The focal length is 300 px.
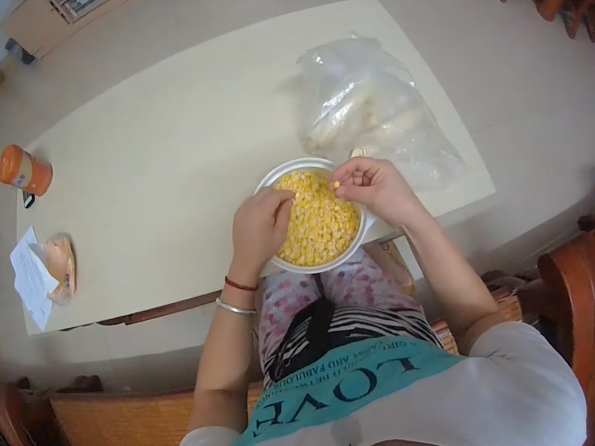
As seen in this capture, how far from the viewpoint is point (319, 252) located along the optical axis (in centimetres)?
46.0

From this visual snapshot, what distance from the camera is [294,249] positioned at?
45.9cm

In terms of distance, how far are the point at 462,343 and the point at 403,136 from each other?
1.196ft

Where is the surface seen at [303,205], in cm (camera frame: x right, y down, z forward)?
(1.0, -2.8, 48.8)

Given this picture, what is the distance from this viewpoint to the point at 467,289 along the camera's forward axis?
1.168 feet

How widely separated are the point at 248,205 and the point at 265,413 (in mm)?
267

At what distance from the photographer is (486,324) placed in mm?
348

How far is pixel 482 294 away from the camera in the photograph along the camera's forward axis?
1.163 feet

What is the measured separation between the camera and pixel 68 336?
3.595ft

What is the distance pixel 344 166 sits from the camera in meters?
0.384

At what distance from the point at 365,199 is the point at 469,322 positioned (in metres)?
0.229

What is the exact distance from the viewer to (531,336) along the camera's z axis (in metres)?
0.220

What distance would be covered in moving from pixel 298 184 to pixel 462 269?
286mm

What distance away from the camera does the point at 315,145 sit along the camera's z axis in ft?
1.727

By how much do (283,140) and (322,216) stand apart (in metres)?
0.188

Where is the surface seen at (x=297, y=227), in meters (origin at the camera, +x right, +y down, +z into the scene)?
(0.000, 0.006, 0.475)

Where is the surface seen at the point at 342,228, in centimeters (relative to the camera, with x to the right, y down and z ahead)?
(7.2, 0.9, 48.4)
